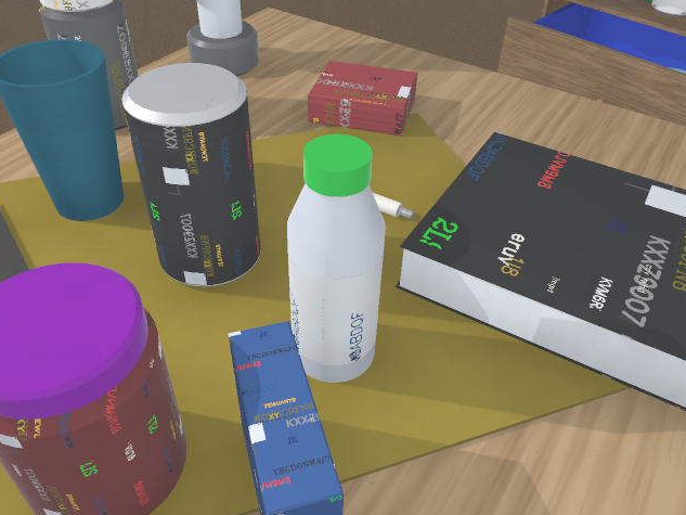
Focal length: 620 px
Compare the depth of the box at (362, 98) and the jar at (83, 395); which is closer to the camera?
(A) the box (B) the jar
B
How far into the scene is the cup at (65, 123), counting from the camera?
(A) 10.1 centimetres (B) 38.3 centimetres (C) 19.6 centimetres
B
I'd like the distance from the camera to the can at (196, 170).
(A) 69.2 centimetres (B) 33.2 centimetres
B
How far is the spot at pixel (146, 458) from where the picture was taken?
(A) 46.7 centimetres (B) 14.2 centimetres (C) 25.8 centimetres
C
